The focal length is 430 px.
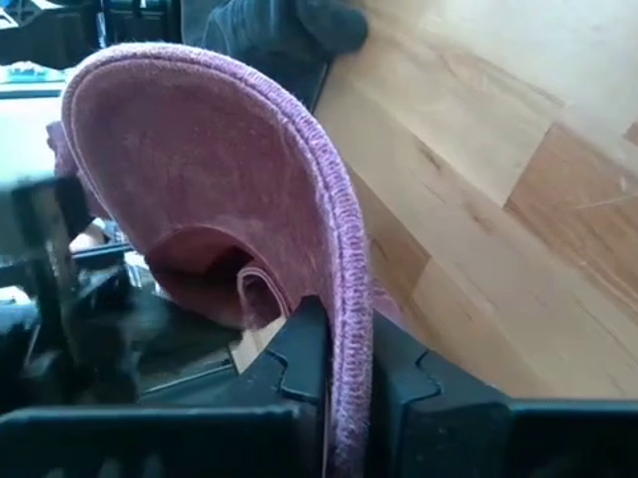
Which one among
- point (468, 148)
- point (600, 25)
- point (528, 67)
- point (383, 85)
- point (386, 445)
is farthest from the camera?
point (383, 85)

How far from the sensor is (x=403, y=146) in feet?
0.725

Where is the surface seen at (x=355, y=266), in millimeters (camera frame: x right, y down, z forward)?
(6, 5, 78)

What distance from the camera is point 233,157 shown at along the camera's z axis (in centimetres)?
13.1

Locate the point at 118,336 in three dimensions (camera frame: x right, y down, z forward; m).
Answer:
(-0.101, 0.049, 0.211)

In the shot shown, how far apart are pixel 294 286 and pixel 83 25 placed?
48.6 cm

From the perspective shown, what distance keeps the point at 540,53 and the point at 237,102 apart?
11.1 cm

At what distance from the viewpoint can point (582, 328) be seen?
0.153m

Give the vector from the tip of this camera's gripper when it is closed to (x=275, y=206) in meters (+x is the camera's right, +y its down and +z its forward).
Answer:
(-0.018, -0.029, 0.023)

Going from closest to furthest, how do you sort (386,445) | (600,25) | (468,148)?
1. (386,445)
2. (600,25)
3. (468,148)

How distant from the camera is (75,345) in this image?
0.209 metres

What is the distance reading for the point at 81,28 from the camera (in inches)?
18.41

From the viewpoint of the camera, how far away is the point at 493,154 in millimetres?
174

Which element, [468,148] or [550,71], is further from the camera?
[468,148]

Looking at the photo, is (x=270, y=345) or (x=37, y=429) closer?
(x=37, y=429)

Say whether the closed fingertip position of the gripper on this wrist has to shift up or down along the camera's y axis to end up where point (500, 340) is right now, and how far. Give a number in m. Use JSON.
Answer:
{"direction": "down", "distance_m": 0.024}

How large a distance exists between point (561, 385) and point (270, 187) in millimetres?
131

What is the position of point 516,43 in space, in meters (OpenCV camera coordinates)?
(0.071, -0.071, 0.158)

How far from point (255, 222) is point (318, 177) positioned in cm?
6.9

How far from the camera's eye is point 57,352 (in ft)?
0.681

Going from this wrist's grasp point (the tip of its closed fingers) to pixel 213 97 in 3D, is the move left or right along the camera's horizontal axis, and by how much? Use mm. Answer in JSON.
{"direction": "left", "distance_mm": 33}

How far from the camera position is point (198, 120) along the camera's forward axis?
4.93 inches

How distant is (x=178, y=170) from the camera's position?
153mm

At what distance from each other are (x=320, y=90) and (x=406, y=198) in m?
0.102

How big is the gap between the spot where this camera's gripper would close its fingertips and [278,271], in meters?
0.049

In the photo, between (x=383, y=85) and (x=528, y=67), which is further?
(x=383, y=85)

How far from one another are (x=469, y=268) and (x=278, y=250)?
3.71 inches
